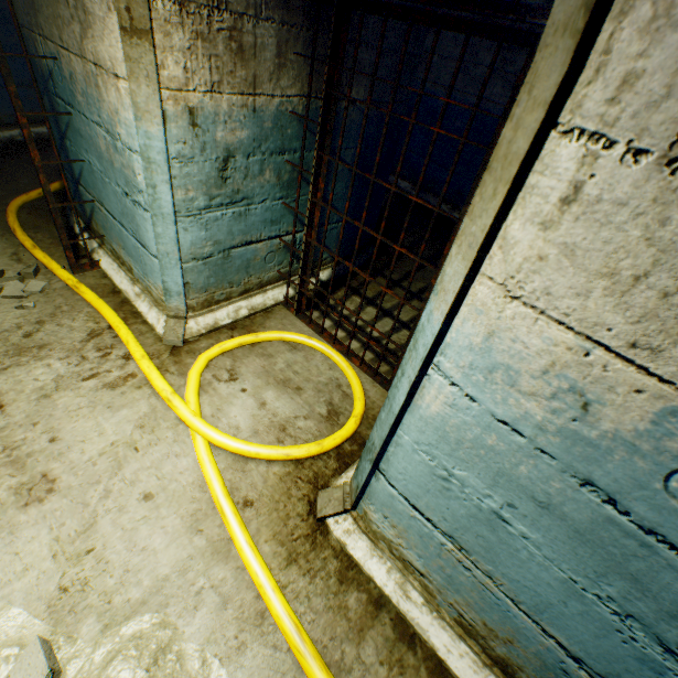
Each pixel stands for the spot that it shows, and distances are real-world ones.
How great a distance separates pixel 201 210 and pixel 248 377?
3.83ft

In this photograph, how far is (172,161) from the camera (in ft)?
6.43

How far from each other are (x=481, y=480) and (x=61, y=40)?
3170 mm

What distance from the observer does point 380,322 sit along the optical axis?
332cm

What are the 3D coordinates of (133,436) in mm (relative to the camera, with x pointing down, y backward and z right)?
(569, -2067, -1206)

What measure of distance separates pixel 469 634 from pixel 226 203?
2.66m

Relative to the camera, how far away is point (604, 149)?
622 millimetres

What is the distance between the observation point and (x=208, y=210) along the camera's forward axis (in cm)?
228

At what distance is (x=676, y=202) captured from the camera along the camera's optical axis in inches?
23.1

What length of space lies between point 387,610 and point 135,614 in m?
1.11

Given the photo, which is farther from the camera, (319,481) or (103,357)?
(103,357)

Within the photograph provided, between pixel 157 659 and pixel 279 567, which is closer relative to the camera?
pixel 157 659

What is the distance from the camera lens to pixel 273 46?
1986 millimetres

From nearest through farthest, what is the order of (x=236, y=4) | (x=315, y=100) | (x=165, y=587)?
(x=165, y=587) < (x=236, y=4) < (x=315, y=100)

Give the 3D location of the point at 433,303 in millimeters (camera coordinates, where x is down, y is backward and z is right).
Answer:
(-107, -1066, 285)

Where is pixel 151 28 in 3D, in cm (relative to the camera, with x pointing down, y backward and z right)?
(-139, -156, -84)

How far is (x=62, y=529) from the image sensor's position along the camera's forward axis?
1666mm

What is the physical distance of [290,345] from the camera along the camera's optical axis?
2.87 meters

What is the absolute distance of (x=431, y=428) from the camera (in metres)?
1.19

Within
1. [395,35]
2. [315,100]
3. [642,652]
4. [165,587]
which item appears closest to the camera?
[642,652]

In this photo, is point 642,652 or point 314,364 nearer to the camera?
point 642,652

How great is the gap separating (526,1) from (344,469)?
5.55 m

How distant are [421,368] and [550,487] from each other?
47 centimetres
